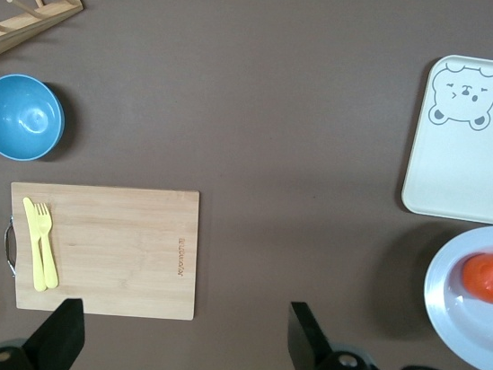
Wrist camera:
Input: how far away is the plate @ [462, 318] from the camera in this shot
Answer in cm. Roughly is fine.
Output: 62 centimeters
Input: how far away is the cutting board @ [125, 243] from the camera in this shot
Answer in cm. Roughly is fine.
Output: 61 centimeters
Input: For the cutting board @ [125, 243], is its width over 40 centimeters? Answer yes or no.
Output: No
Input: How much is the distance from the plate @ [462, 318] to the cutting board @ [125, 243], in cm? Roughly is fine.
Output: 62 centimeters
